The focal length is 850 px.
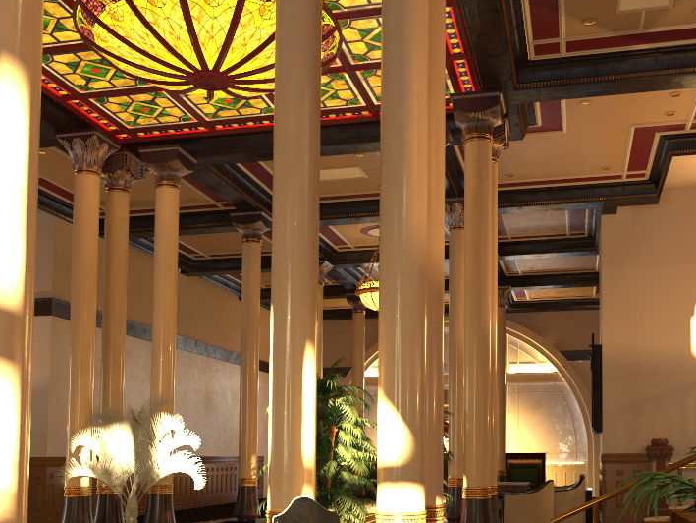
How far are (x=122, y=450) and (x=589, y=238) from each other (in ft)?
37.4

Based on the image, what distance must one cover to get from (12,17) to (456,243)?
12.6m

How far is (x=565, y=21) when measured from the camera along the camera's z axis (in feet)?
33.2

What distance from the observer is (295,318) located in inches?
247

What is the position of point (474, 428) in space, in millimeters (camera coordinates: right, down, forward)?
(1605, 2058, 10412)

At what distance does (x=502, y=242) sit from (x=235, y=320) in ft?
29.2

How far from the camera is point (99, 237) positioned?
60.4ft

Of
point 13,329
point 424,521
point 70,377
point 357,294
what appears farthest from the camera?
point 357,294

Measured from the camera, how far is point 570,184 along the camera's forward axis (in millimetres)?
15658

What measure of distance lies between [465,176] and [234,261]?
1115 centimetres

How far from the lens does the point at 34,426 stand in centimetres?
1611

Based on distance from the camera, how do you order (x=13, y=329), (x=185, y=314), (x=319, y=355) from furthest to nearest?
(x=185, y=314) > (x=319, y=355) > (x=13, y=329)

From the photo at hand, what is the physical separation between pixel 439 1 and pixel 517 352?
20977 millimetres

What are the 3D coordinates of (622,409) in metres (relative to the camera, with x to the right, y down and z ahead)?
(5.20, 2.74, 15.60)

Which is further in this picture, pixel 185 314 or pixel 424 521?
pixel 185 314

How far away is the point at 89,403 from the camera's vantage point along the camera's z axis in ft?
39.5

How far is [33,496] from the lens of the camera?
51.8 feet

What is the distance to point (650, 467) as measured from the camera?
49.9 ft

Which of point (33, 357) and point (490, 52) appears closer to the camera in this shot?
point (490, 52)

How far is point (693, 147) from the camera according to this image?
1330cm

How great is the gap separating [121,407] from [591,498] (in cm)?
1495

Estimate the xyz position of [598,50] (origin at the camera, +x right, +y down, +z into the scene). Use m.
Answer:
(3.00, -2.51, 10.78)

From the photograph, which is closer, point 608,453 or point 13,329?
point 13,329
